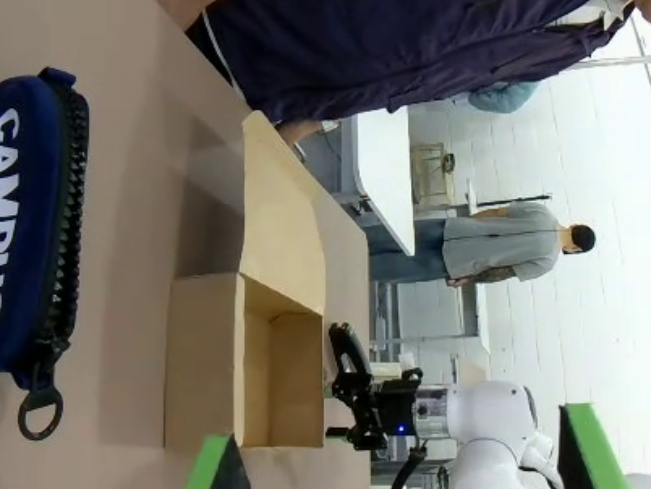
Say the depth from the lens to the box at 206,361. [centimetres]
Around 58.3 cm

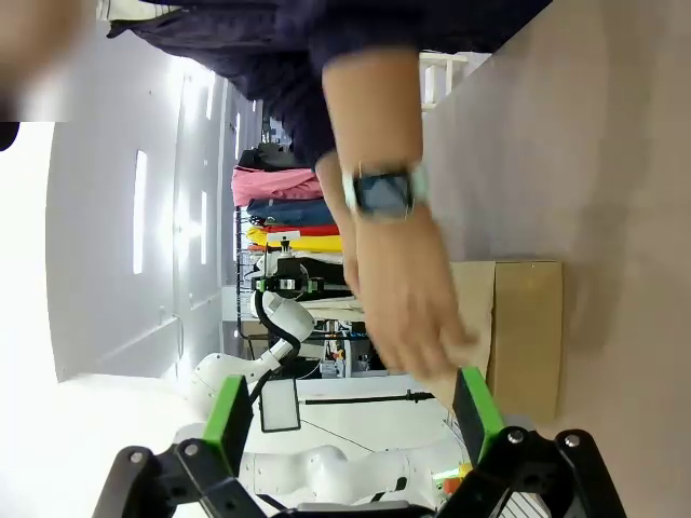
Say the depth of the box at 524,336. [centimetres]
Around 36.4 cm

